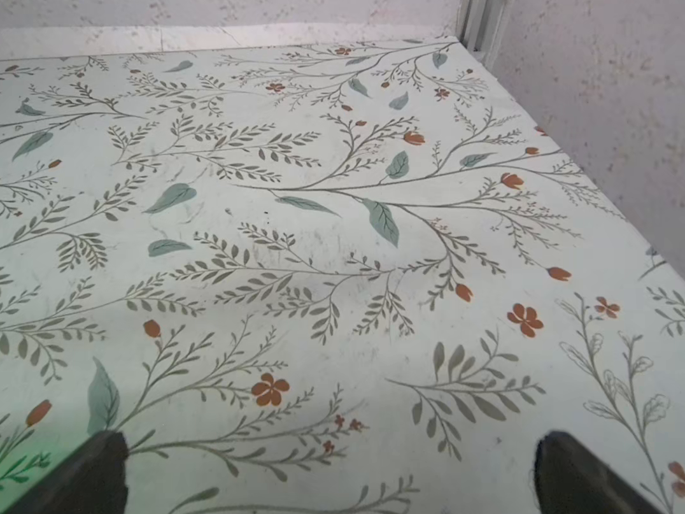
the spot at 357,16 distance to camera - 18 inches
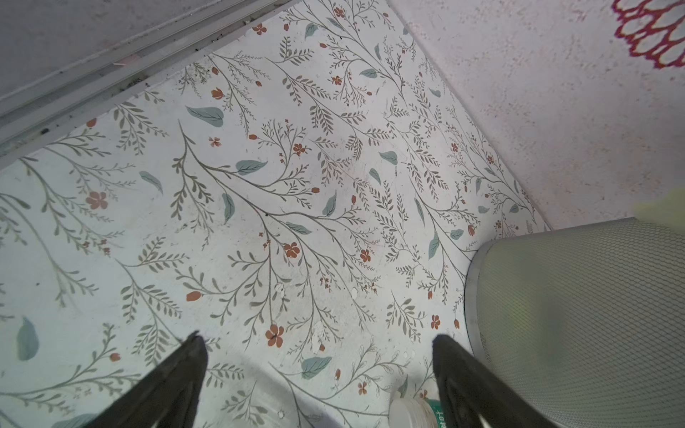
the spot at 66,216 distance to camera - 7 inches
